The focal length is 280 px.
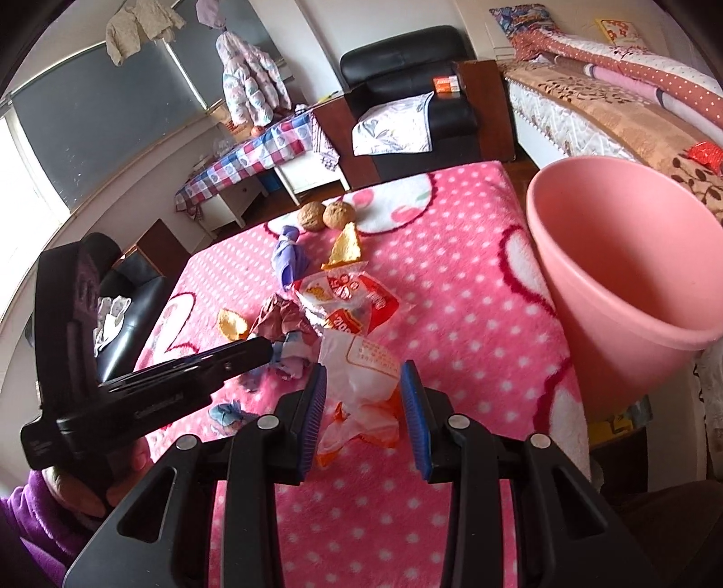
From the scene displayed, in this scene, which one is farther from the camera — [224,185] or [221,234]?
[221,234]

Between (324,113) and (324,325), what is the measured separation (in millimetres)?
1321

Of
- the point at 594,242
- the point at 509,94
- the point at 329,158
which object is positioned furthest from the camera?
the point at 329,158

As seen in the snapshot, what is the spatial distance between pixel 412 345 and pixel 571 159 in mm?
242

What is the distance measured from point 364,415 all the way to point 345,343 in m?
0.043

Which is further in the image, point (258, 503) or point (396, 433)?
point (396, 433)

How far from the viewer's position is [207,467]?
6.2 centimetres

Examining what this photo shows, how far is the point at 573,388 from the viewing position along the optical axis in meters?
0.113

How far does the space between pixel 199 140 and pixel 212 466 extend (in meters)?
2.561

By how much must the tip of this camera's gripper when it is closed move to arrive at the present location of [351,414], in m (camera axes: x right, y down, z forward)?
(-0.007, 0.022, 0.001)

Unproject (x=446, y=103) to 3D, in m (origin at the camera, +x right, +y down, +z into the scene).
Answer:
(0.389, -0.902, 1.017)

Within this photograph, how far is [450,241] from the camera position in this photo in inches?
9.18

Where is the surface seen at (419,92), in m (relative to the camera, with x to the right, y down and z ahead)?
(0.321, -1.163, 1.237)

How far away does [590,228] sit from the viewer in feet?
0.741

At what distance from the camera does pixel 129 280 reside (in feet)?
3.454

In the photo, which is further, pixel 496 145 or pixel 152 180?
pixel 152 180

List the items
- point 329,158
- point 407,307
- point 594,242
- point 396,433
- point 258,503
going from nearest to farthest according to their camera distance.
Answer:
point 258,503
point 396,433
point 407,307
point 594,242
point 329,158

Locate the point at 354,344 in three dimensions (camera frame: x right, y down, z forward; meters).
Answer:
(-0.005, 0.026, 0.154)

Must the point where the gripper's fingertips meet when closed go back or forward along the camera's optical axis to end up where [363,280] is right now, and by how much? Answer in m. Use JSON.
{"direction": "forward", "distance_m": 0.086}

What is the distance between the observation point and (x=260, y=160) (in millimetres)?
1396

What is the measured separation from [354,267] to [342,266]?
1.6 centimetres

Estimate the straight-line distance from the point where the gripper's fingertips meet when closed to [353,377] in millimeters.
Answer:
15

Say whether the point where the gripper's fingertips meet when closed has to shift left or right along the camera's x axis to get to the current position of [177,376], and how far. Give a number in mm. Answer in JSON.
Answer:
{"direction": "left", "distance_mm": 84}

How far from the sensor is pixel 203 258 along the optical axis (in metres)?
0.430

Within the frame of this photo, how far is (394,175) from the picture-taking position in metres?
1.336

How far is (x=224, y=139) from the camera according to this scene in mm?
1709

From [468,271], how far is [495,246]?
0.031m
